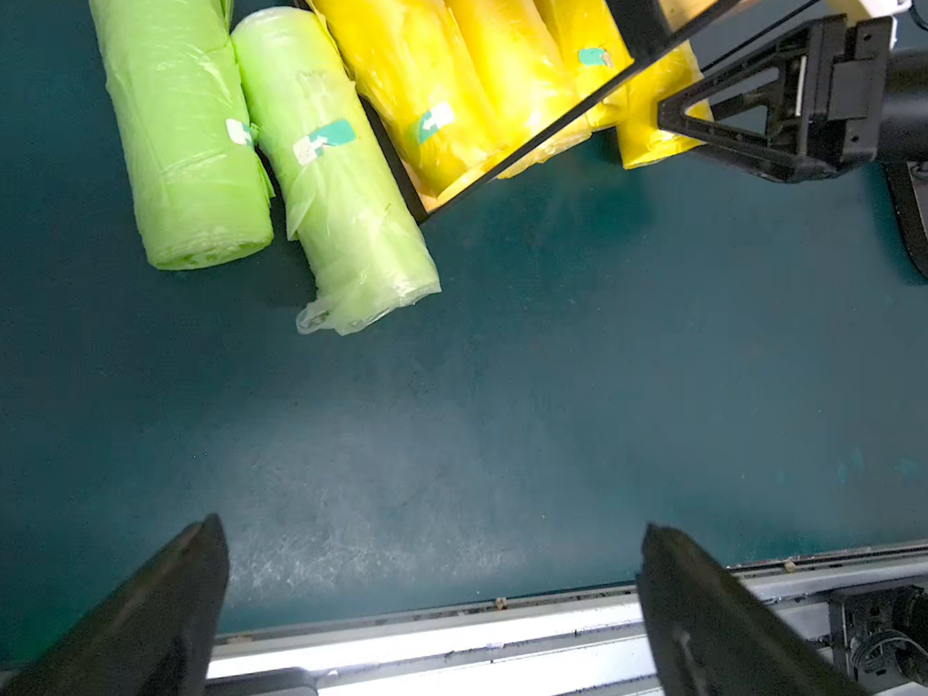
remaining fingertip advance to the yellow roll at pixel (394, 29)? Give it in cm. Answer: approximately 18.0 centimetres
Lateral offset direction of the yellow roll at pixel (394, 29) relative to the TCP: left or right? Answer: left
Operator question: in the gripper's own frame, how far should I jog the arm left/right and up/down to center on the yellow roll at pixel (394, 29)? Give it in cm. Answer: 1.9 centimetres left, 9.3 centimetres up
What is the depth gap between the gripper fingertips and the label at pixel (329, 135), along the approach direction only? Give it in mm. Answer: approximately 149 millimetres
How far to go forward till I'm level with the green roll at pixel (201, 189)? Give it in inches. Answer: approximately 4.6 inches
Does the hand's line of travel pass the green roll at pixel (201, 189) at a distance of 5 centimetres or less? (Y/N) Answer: N
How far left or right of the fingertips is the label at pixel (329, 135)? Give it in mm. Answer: 46 millimetres left
